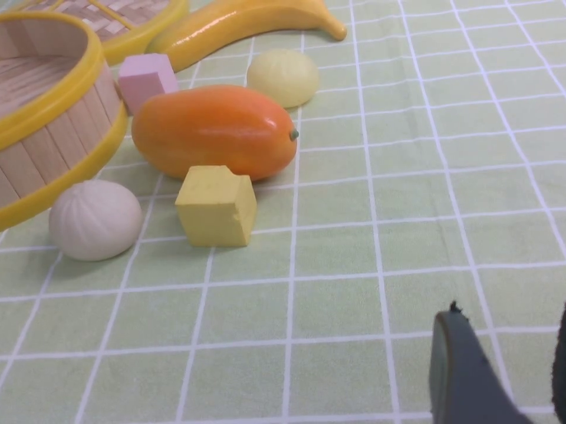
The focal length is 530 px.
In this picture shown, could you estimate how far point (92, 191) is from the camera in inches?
12.36

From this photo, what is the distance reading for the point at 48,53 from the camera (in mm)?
486

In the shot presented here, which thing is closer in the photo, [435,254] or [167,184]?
[435,254]

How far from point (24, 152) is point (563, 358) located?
1.088ft

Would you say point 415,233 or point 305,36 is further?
point 305,36

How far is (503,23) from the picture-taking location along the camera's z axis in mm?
455

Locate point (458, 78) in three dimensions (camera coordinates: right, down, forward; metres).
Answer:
(0.133, -0.102, 0.406)

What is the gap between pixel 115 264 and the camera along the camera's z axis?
0.32 metres

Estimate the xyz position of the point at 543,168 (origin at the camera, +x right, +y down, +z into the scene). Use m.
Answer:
(0.156, -0.026, 0.317)

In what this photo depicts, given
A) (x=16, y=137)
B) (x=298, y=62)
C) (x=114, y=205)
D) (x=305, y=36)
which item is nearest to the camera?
(x=114, y=205)

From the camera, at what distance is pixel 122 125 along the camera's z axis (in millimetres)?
419

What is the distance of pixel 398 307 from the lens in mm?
263

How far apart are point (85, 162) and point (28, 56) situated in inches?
7.10

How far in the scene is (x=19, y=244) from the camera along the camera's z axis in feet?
1.15

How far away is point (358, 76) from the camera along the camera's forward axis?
17.05 inches

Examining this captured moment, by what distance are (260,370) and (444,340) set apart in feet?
0.55

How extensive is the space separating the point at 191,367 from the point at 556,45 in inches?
14.32

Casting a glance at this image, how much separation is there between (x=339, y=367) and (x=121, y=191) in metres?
0.17

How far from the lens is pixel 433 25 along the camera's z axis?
1.561ft

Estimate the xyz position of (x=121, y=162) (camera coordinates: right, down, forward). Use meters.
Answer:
(-0.118, -0.036, 0.398)

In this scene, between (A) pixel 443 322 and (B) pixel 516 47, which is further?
(B) pixel 516 47

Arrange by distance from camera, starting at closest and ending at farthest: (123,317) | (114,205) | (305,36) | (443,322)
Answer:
(443,322) < (123,317) < (114,205) < (305,36)

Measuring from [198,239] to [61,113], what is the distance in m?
0.13
